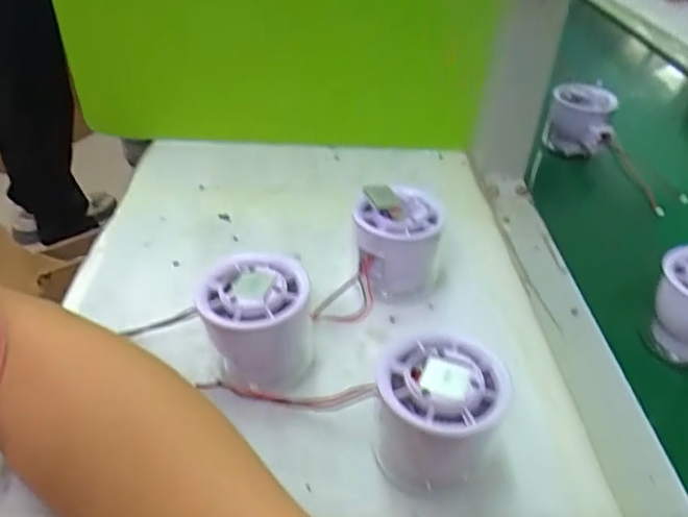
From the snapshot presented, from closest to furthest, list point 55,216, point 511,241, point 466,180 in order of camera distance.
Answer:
1. point 511,241
2. point 466,180
3. point 55,216

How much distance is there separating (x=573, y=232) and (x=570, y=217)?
0.059ft

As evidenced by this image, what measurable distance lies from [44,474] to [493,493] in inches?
7.60

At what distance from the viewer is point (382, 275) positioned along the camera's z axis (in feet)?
1.19

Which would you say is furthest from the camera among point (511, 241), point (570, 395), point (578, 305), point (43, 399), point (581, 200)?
point (581, 200)

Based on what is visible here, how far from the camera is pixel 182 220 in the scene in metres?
0.45

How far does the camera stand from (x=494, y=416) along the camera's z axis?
0.24 meters

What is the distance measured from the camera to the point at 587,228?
0.62 m

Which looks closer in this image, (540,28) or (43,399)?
(43,399)

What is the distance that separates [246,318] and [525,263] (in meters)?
0.22

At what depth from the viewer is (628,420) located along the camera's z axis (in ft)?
1.03

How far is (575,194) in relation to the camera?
608 mm

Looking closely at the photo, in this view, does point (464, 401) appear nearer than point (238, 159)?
Yes

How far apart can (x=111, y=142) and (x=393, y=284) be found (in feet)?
6.48

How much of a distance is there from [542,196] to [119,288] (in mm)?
451

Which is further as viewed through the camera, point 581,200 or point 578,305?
point 581,200

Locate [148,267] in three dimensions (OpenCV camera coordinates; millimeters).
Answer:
(-137, 6, 410)

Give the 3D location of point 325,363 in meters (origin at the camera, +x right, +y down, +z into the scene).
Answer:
(-0.010, 0.060, 0.336)

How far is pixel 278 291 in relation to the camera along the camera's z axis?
29.4 centimetres

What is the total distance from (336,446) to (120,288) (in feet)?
0.67

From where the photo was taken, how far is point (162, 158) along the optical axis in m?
0.53

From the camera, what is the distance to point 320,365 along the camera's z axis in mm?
334

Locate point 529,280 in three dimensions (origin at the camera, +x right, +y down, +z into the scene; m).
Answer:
(0.127, 0.015, 0.399)
